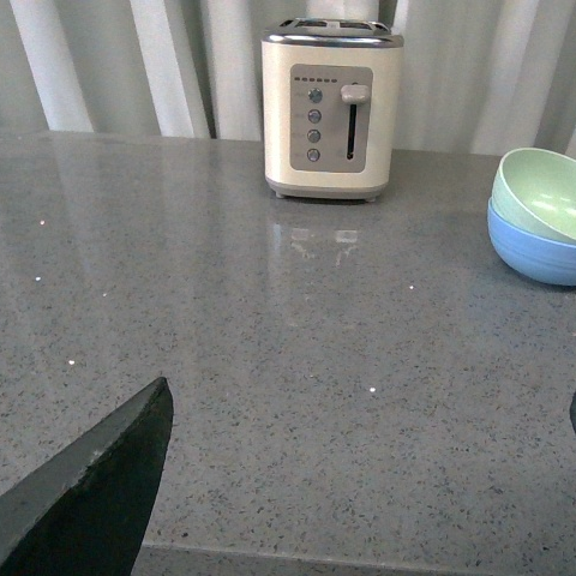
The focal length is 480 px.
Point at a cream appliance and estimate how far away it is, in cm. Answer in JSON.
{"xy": [331, 71], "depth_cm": 48.4}
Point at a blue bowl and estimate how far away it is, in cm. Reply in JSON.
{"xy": [547, 261], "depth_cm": 39.1}
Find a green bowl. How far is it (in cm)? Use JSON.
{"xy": [553, 197], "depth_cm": 47.7}
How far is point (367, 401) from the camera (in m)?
0.302
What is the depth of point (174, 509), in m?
0.236
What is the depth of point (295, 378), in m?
0.316
